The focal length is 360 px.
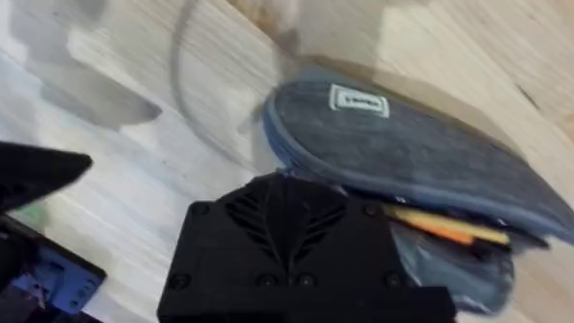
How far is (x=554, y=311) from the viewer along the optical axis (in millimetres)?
362

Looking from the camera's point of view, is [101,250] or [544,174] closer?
[544,174]

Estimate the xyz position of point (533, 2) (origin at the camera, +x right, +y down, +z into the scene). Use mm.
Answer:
(165, -106, 238)

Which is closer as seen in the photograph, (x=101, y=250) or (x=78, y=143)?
(x=78, y=143)

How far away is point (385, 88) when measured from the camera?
0.881 feet

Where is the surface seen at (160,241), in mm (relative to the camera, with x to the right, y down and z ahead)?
(-123, 78, 345)

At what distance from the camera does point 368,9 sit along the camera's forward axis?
245mm

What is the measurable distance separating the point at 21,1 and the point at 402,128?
28.0 centimetres

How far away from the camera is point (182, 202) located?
1.062 feet

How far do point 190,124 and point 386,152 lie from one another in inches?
6.38

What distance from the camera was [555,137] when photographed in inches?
11.01

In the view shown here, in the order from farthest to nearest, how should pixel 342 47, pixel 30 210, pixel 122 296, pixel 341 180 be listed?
pixel 122 296 → pixel 30 210 → pixel 342 47 → pixel 341 180

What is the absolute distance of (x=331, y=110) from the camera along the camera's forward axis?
224 millimetres

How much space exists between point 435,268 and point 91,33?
1.000 feet

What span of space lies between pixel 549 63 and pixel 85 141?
0.365 meters

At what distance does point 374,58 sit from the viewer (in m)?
0.259

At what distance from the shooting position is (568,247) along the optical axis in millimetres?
327

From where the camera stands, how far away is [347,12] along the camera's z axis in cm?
24.6

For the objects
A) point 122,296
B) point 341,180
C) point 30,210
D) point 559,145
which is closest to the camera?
point 341,180

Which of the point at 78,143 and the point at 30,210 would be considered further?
the point at 30,210

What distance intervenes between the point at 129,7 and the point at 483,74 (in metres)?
0.261

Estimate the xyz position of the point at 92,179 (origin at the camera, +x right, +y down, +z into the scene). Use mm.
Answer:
(-175, 16, 317)

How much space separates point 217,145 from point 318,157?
0.401 ft
